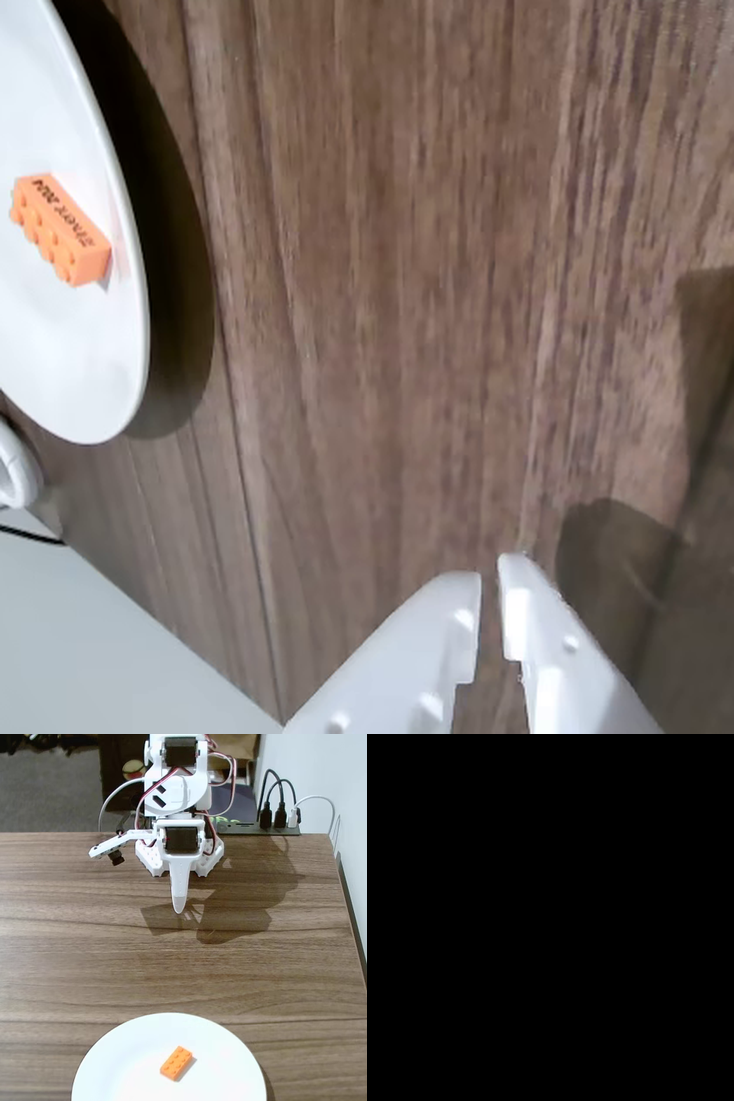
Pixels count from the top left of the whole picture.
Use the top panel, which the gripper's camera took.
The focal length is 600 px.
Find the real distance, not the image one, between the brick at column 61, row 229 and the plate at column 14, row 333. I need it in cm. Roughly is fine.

approximately 10 cm

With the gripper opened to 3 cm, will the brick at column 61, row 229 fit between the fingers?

yes

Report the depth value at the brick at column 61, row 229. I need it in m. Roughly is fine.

approximately 0.20 m

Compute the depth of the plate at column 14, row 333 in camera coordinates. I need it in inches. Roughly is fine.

approximately 11 in

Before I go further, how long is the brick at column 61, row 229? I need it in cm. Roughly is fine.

approximately 4 cm

